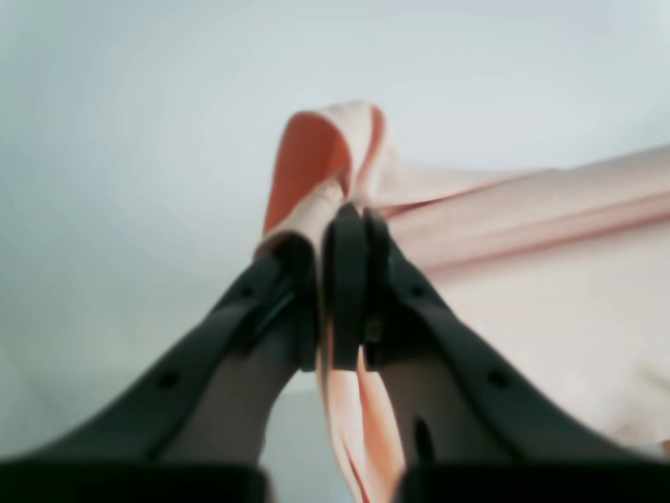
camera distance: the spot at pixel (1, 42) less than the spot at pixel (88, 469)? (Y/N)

N

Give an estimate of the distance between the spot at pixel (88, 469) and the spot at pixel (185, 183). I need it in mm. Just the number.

579

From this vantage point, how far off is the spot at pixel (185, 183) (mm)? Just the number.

569

